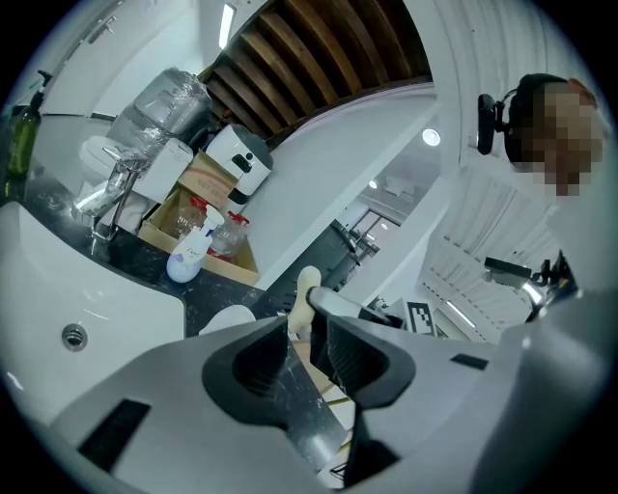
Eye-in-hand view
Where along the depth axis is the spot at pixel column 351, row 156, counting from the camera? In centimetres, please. 81.4 cm
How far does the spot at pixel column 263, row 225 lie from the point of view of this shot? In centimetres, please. 99.7 cm
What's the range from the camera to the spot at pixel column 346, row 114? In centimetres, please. 125.0 cm
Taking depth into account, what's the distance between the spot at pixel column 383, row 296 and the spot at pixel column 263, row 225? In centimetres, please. 559.6 cm
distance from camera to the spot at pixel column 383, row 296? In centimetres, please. 505.8 cm
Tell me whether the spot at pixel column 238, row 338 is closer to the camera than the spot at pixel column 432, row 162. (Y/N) Y
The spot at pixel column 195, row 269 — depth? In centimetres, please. 25.7 cm
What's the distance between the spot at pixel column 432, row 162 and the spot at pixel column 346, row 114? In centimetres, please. 382.4 cm
